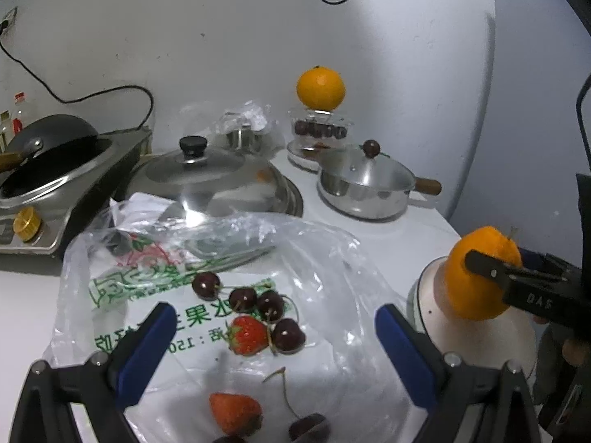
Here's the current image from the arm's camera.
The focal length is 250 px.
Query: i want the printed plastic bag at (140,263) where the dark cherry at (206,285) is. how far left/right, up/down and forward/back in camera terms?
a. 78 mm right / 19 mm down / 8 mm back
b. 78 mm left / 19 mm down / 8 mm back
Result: a
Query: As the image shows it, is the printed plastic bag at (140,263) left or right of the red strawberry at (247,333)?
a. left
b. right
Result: a
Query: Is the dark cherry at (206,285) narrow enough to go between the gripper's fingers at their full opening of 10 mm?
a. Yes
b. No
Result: b
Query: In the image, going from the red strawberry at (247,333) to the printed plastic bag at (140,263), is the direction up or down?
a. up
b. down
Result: a
